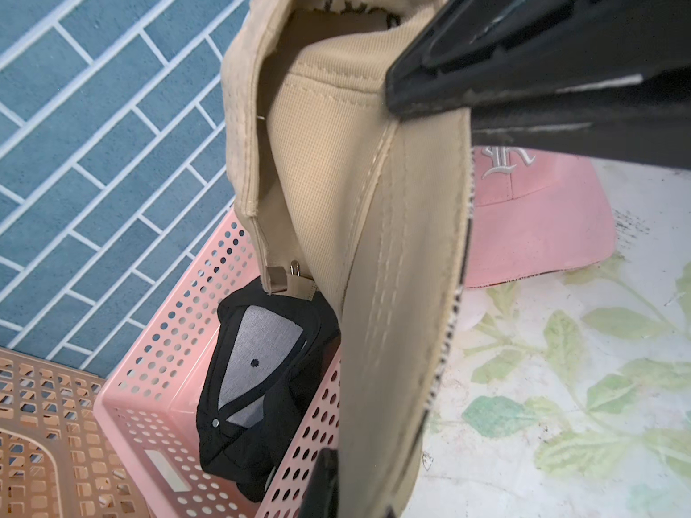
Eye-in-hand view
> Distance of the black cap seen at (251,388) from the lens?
about 26.3 centimetres
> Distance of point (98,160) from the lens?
about 35.9 centimetres
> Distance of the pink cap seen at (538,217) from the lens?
about 28.7 centimetres
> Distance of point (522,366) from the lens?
about 24.7 centimetres
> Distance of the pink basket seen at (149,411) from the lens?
about 34.8 centimetres
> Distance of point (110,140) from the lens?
about 36.1 centimetres
